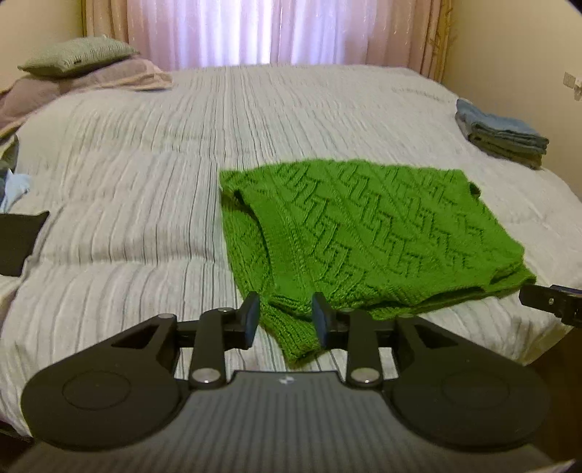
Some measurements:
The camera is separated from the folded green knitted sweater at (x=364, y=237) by 11.5 inches.
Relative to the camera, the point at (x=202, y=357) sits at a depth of 2.7 inches.
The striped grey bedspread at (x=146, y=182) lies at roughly 14.6 inches from the camera.
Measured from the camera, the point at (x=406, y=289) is 8.8 inches away.
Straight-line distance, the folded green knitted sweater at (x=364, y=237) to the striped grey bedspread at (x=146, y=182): 12.7 inches.
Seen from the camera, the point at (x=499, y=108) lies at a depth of 53.9 inches.
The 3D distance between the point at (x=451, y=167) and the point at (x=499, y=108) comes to 66.1 inches.
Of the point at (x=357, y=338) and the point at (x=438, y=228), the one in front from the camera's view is the point at (x=357, y=338).
